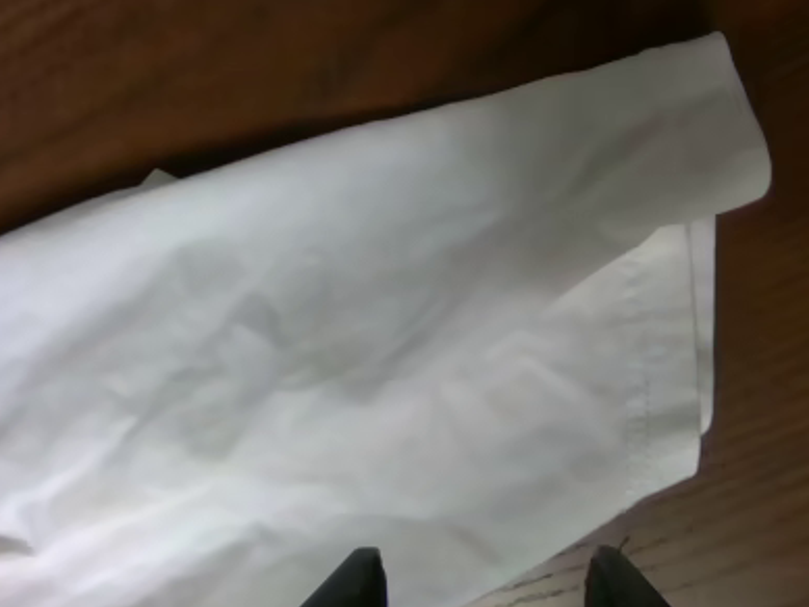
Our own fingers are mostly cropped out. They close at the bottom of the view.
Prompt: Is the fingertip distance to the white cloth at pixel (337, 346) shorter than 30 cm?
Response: yes

